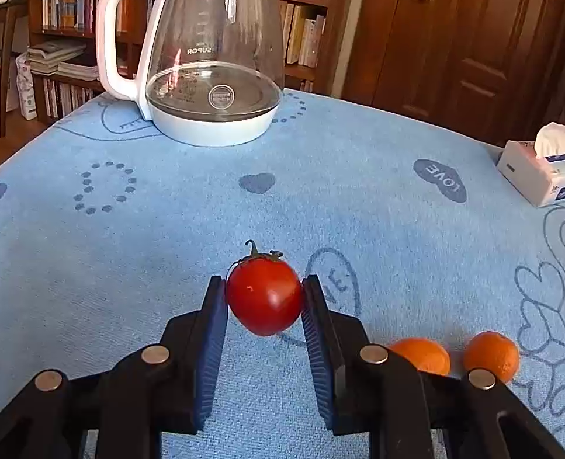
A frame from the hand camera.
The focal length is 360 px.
Operator: Distance from camera: which is greater, pixel [162, 183] or pixel [375, 58]?
Robot: pixel [375, 58]
Operator: Is the separation between pixel [267, 344] and the camera under 28 centimeters?
Robot: yes
Operator: How far is pixel [6, 279] from where the picture was taken?
Robot: 18.2 centimeters
